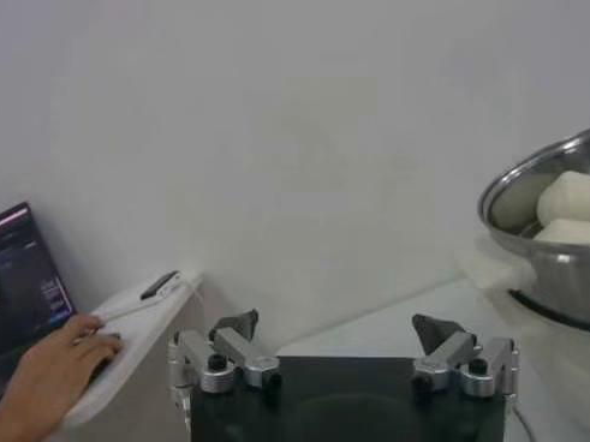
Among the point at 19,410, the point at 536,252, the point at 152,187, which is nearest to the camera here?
the point at 536,252

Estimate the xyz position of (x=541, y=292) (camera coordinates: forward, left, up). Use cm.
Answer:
(30.1, -19.7, -5.7)

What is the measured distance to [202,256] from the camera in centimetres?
74.5

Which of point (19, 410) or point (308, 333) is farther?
point (308, 333)

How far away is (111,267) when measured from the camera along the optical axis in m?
0.777

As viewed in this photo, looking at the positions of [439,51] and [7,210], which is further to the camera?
[7,210]

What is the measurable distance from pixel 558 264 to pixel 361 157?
41.3 cm

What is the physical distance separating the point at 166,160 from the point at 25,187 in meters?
0.278

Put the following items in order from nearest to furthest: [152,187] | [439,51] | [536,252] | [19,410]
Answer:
[536,252]
[19,410]
[439,51]
[152,187]

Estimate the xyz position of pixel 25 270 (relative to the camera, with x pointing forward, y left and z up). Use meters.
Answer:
(0.751, 0.490, -0.091)

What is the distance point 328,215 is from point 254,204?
0.434ft

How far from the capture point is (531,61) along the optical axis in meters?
0.571

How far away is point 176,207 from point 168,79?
0.707ft

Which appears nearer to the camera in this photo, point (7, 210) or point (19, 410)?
point (19, 410)

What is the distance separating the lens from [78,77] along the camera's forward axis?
2.233 feet

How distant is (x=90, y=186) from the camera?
736 mm

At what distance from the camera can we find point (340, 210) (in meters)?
0.683

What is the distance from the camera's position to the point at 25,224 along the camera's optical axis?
73.8 centimetres

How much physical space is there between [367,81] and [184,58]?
0.970ft

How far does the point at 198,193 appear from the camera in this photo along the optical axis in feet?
2.333

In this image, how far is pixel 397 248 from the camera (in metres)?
0.688

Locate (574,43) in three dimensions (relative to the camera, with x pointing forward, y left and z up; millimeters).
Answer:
(555, -416, 263)

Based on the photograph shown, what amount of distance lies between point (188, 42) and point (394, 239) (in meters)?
0.470
